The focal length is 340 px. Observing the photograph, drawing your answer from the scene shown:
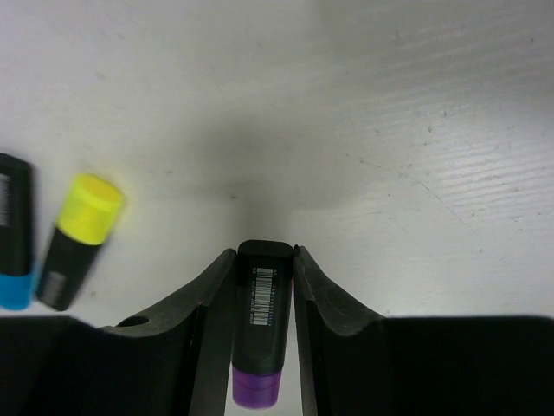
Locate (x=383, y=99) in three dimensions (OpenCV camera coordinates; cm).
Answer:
(4.4, -4.7, 14.4)

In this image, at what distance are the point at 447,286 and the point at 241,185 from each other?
0.122 m

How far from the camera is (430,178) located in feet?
0.515

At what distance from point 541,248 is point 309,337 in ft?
0.514

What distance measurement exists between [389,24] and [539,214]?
0.364 feet

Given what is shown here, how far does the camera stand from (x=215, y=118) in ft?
0.518

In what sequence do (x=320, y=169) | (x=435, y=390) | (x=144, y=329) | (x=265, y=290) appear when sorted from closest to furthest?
(x=435, y=390), (x=144, y=329), (x=265, y=290), (x=320, y=169)

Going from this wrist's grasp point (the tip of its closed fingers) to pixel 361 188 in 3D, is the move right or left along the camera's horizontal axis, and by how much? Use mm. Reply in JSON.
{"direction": "right", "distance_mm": 45}

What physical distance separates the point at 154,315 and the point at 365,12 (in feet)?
0.422

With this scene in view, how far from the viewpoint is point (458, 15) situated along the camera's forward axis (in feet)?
0.415

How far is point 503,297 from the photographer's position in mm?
181

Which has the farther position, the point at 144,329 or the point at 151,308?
the point at 151,308

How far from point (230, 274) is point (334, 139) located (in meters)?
0.078

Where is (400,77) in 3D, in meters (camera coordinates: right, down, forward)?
(0.050, -0.054, 0.139)

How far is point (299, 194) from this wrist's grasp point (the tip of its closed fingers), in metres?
0.037

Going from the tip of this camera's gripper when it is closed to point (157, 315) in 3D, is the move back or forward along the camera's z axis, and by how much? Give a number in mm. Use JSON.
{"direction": "back", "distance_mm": 73}

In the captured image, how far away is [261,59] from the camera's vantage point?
0.470 ft

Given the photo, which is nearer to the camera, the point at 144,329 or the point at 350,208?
the point at 144,329

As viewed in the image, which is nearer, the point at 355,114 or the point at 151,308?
the point at 151,308

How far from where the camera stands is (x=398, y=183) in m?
0.160

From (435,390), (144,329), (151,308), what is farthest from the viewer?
(151,308)

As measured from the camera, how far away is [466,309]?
0.188 metres

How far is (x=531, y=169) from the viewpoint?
0.488ft

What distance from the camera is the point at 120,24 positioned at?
144mm

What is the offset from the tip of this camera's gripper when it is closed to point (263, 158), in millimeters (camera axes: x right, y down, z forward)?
(-2, -44, 15)

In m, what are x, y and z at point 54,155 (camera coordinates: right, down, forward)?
(-0.119, -0.029, 0.179)

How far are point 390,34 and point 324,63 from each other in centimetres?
2.8
